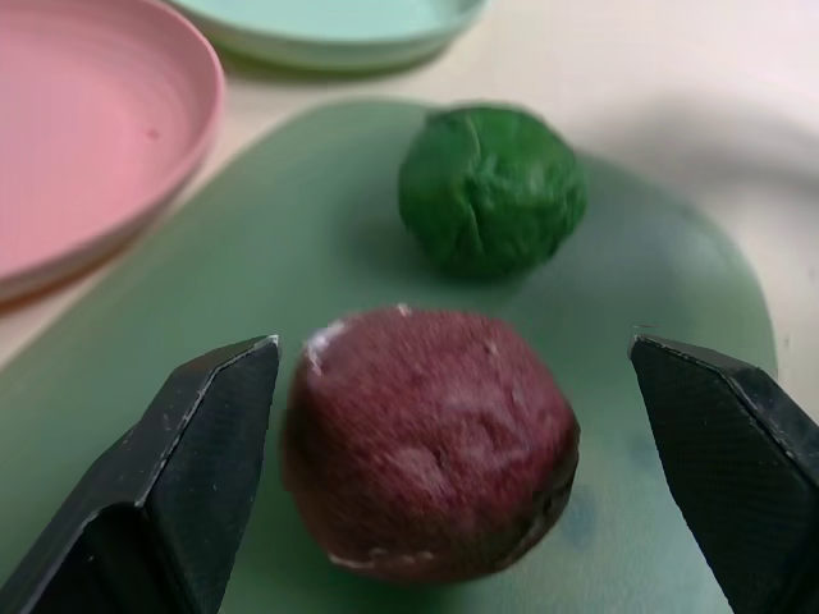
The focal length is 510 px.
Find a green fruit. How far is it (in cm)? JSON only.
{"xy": [490, 184], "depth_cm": 14.1}
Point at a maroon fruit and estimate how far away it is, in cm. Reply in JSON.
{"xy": [430, 438], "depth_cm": 8.3}
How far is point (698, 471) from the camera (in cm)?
8.0
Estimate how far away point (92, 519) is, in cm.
5.3
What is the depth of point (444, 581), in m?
0.091
